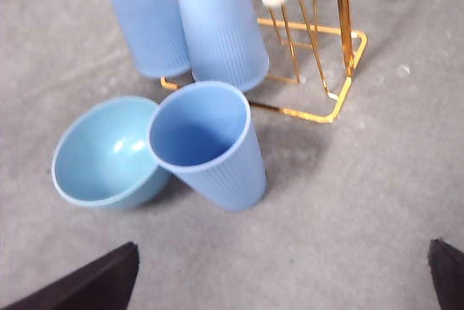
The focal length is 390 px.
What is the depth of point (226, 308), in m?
0.329
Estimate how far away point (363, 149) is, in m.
0.378
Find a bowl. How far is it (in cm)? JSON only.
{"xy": [106, 168], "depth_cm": 41.1}
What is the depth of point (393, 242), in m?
0.328
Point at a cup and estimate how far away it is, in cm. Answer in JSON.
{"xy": [201, 131], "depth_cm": 34.6}
